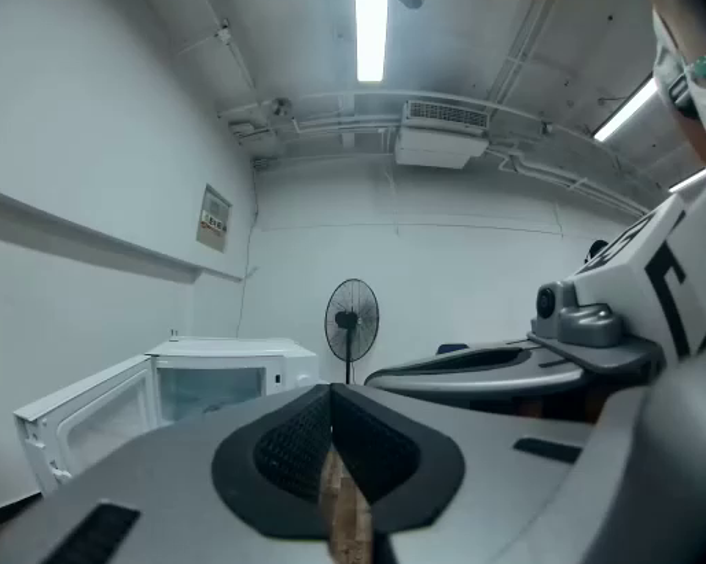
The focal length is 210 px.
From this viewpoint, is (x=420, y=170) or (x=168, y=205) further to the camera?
(x=420, y=170)

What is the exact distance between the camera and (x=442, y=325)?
7.241ft

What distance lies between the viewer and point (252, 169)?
2.310 metres

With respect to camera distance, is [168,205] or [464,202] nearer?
[168,205]

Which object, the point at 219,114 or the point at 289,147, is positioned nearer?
the point at 219,114

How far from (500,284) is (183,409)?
2.988 m

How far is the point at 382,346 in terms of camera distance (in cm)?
216.0

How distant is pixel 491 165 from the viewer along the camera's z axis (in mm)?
2517

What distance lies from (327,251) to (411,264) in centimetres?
95.7

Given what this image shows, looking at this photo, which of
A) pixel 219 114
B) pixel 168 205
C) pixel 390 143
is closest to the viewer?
pixel 168 205

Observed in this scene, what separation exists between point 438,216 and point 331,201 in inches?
51.97

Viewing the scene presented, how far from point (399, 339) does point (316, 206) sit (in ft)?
5.983

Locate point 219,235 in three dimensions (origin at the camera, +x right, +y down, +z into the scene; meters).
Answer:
(-1.320, -0.472, 1.766)

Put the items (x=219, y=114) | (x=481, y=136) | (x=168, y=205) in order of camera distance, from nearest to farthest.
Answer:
(x=168, y=205) < (x=219, y=114) < (x=481, y=136)

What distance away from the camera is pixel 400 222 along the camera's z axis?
2.394 m

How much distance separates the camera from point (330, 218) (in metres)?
2.398

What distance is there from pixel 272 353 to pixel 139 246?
47.57 inches

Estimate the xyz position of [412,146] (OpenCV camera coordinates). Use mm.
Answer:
(692, -1486, 2029)

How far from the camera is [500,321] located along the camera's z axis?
2.222 meters

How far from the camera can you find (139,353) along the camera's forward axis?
3.046 ft

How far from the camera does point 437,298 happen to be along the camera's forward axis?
225.7 centimetres

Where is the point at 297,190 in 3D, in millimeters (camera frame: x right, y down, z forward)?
(-693, -1192, 2455)

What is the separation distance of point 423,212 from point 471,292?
1103 mm
